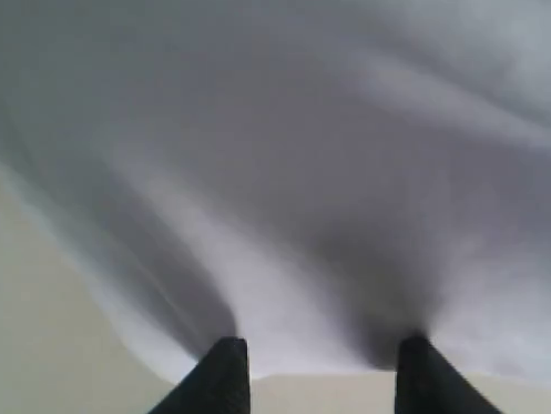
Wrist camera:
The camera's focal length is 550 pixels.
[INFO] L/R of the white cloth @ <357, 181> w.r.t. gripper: Right
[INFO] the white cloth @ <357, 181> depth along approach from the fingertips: 3.6 cm
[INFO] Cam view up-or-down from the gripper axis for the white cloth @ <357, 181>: Up
